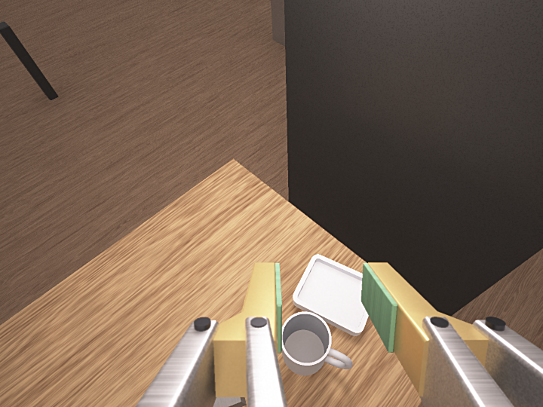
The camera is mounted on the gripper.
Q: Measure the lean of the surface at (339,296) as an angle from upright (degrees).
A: 90
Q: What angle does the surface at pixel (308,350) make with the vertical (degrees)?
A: 90
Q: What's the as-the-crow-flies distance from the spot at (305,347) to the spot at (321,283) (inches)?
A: 4.3
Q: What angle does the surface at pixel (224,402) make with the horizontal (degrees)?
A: 0
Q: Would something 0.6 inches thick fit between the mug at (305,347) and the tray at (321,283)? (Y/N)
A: Y
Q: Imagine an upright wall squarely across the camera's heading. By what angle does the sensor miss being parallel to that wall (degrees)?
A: 55
